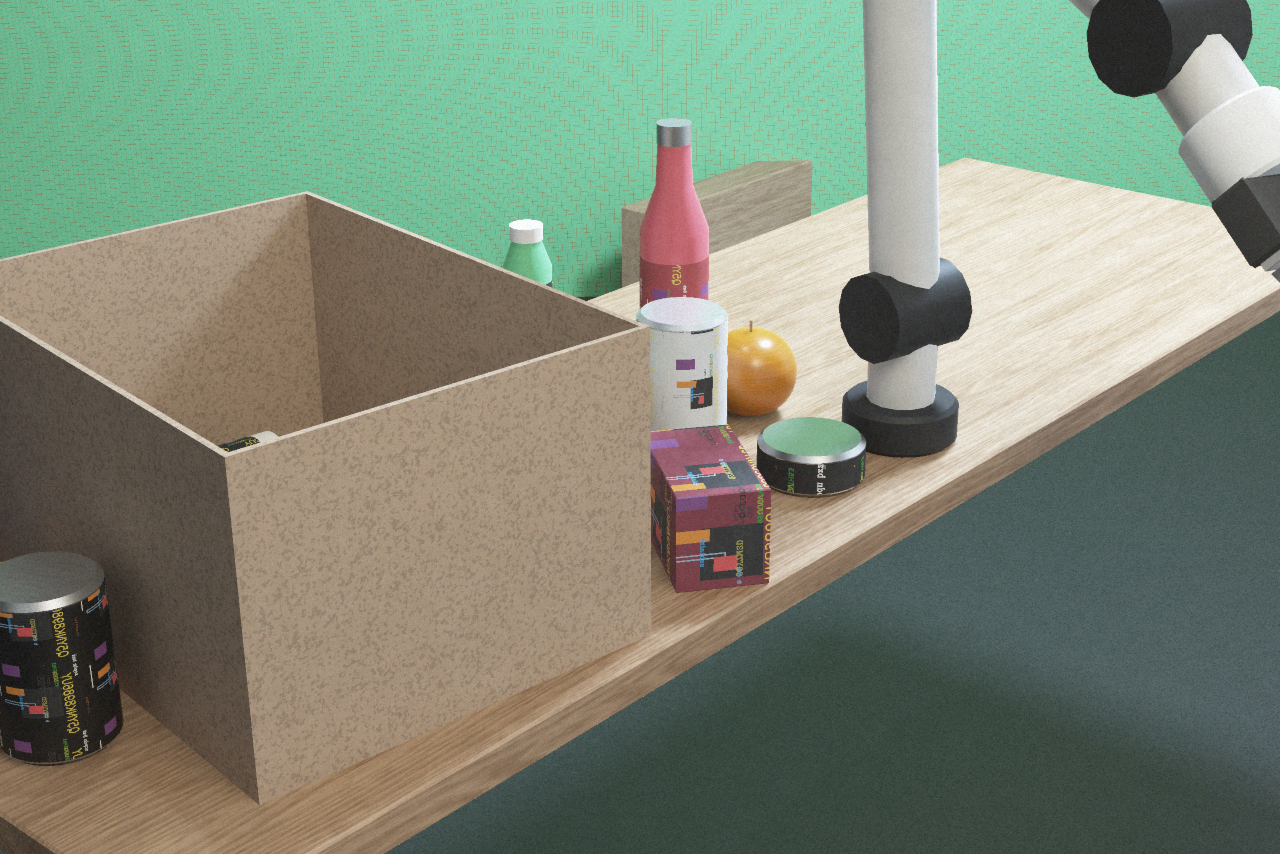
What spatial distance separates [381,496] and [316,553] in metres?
0.05

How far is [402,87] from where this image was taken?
13.231ft

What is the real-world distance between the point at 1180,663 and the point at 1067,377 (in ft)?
3.92

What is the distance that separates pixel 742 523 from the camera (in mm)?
1341

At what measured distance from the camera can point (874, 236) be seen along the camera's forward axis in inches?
60.04

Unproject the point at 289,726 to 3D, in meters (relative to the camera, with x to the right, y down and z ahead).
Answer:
(-0.202, 0.172, 1.116)

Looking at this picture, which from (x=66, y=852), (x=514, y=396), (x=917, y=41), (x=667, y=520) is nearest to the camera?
(x=66, y=852)

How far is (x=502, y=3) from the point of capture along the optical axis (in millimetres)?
3977

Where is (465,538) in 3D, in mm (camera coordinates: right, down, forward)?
(-105, 67, 1163)

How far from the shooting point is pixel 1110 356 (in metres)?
1.76

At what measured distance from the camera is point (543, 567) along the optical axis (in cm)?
121.3

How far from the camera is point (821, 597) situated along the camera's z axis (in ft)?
9.73

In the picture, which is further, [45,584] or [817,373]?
[817,373]

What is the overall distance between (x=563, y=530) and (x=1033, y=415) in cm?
57.4

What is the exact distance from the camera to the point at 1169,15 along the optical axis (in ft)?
4.02

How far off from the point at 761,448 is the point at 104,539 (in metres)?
0.53

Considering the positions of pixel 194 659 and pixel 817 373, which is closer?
pixel 194 659
